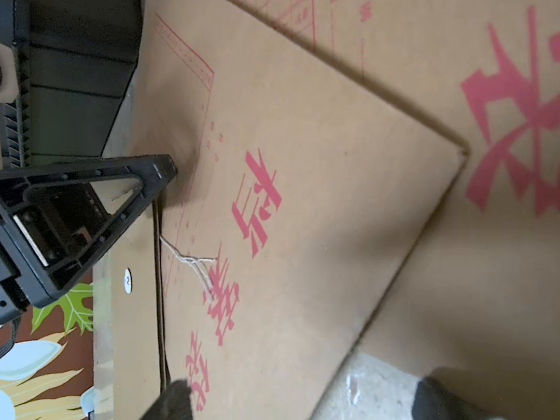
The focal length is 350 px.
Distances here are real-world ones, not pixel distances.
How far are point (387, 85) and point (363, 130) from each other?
0.01 m

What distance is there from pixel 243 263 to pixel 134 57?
0.945 feet

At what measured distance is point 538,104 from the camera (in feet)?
0.22

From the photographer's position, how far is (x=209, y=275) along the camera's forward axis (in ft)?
0.67

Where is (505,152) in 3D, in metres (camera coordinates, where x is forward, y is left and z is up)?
(0.072, -0.049, 0.012)

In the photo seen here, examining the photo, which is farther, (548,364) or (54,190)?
(54,190)

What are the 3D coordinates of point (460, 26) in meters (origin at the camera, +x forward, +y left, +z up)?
(0.078, -0.042, 0.040)

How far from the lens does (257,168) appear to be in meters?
0.16

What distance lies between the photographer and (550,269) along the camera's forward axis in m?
0.07

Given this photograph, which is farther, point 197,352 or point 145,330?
point 145,330

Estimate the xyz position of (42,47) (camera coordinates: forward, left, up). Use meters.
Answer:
(0.319, 0.209, 0.134)

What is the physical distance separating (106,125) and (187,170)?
1.045 feet

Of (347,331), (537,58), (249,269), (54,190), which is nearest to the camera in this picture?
(537,58)

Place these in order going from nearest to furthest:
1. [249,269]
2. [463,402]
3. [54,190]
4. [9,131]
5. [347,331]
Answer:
[463,402] < [347,331] < [249,269] < [54,190] < [9,131]

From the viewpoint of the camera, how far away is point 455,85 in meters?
0.08

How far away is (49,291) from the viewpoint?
187 millimetres

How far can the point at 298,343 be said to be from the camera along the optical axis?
5.26 inches

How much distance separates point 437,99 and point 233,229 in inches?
4.64

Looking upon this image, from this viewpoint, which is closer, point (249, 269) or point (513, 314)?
point (513, 314)

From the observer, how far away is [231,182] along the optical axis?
0.588 feet

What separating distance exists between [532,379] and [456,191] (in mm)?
41

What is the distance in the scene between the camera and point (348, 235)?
11.2 cm

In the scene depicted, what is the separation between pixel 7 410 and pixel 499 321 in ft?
2.68
